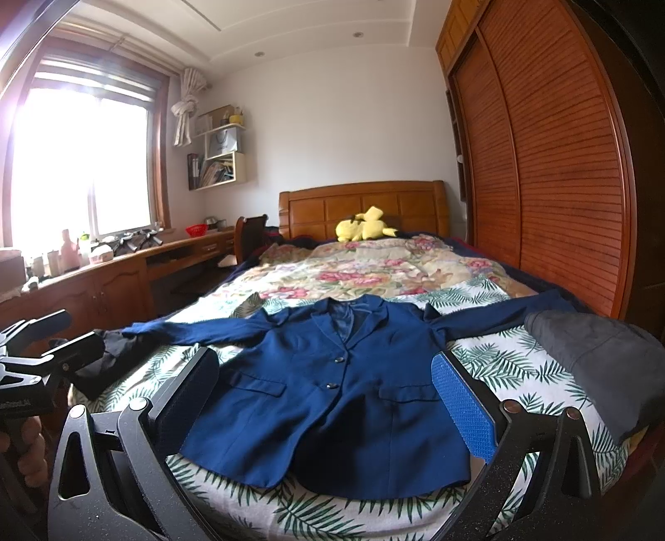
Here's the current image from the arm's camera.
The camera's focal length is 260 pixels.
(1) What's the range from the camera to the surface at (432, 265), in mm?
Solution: 1206 mm
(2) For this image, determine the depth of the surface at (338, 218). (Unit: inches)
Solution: 83.9 in
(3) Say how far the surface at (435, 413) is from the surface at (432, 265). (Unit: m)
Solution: 0.990 m
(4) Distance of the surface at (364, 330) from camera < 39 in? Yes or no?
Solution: yes
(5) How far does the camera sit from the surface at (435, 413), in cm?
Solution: 32.5 cm
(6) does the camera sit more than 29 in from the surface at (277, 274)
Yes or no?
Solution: yes
